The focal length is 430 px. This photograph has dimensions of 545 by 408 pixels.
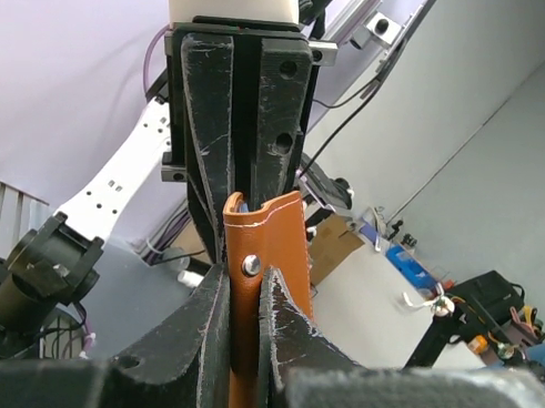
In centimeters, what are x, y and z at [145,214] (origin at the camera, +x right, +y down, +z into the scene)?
(-24.4, 2.0, 83.4)

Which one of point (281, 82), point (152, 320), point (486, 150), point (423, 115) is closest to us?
point (281, 82)

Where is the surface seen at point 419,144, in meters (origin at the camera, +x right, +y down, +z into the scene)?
(1.002, -0.406, 2.958)

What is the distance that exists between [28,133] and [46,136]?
0.026m

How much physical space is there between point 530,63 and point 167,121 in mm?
3212

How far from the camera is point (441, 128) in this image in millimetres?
2957

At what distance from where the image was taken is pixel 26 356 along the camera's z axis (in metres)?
0.479

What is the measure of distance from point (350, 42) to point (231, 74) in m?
0.681

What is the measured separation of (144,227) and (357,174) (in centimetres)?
221.8

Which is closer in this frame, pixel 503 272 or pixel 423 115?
pixel 503 272

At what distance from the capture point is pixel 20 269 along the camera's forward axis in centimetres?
43.9

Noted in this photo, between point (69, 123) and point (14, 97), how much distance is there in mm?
84

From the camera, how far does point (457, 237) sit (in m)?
2.863

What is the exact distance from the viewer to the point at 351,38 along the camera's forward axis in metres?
0.789

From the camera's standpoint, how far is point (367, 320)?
8.998ft

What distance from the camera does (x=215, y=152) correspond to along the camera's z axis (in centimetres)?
19.1

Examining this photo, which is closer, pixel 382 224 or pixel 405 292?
pixel 405 292

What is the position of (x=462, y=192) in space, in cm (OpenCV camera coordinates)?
(131.8, -8.1, 299.9)

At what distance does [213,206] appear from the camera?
0.195m

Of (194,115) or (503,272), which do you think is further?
(503,272)

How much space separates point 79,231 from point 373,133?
2.478m

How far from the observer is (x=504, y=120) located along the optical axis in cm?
306.8

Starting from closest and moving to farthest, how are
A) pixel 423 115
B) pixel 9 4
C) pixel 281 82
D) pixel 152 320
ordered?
pixel 281 82
pixel 9 4
pixel 152 320
pixel 423 115
